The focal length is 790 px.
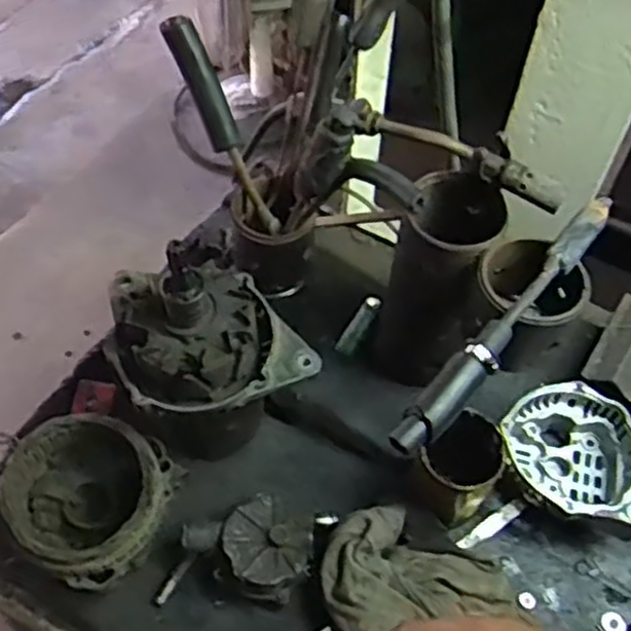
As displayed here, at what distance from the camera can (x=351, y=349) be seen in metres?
0.87

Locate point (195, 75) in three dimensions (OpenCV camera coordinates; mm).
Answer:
(-105, -211, 690)

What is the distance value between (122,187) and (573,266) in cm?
165.5

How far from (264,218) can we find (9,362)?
1230 millimetres

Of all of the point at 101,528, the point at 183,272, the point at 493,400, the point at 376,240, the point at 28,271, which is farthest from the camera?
the point at 28,271

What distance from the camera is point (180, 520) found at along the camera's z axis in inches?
30.45

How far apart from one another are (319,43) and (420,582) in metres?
0.47

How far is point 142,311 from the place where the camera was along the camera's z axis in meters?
0.65

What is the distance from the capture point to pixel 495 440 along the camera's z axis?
0.69 meters

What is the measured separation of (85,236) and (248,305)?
1530 mm

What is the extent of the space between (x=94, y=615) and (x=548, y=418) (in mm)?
473

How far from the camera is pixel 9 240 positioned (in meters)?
2.01

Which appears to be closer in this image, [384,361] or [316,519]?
[316,519]

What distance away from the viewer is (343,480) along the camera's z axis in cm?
78.1

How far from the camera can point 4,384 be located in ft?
5.82

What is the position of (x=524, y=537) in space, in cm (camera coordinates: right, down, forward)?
(20.0, 21.3, 75.5)

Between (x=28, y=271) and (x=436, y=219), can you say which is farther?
(x=28, y=271)

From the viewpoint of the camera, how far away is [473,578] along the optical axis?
2.305 feet

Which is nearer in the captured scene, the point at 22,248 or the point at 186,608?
the point at 186,608

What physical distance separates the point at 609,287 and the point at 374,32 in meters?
0.92

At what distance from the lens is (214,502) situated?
783 mm

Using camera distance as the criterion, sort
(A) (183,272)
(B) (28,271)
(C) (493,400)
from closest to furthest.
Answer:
(A) (183,272) → (C) (493,400) → (B) (28,271)

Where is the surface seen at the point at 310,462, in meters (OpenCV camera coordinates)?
(-0.005, 0.149, 0.793)
